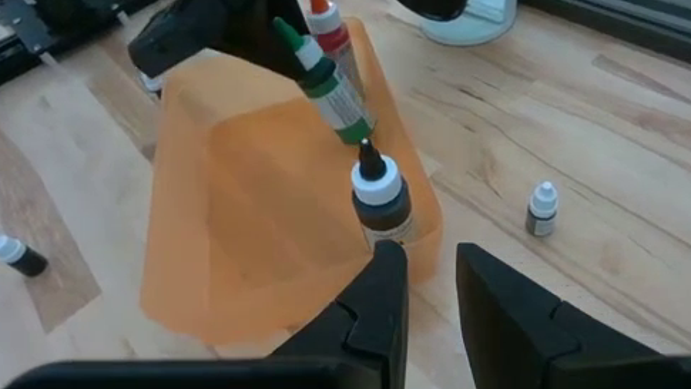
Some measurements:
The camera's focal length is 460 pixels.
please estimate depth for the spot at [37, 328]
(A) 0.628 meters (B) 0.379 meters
(B) 0.379 meters
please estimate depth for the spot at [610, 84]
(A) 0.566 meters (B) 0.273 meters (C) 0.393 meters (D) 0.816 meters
(C) 0.393 meters
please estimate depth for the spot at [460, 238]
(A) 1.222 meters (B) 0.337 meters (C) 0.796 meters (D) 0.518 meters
(B) 0.337 meters
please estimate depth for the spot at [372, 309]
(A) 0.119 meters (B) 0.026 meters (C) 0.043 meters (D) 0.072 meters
(D) 0.072 meters
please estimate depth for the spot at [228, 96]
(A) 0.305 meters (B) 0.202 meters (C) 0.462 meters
(C) 0.462 meters
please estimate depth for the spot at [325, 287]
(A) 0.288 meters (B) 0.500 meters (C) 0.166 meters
(A) 0.288 meters
